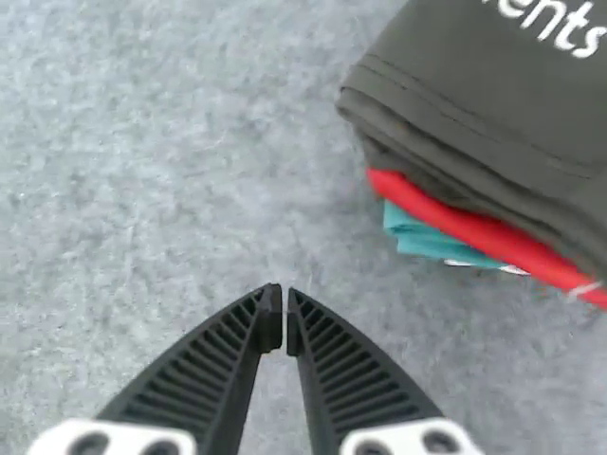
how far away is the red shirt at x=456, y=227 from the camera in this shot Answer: 0.174 m
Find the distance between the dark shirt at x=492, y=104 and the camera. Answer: 0.150 m
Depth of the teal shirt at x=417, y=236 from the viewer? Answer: 0.195 m
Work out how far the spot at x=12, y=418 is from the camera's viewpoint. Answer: 0.231 m
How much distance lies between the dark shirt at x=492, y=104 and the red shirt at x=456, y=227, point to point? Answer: 0.049 m
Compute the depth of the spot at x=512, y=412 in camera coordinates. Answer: 0.219 m
